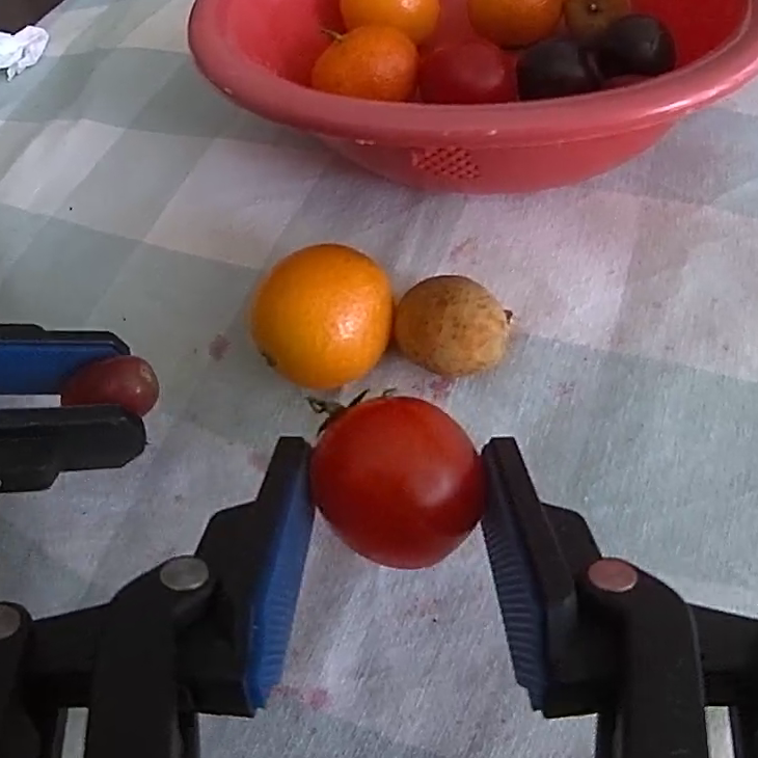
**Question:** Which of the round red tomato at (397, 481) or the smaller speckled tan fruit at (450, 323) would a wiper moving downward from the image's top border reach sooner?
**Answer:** the smaller speckled tan fruit

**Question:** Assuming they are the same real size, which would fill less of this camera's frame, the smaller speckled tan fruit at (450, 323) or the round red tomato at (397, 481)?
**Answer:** the smaller speckled tan fruit

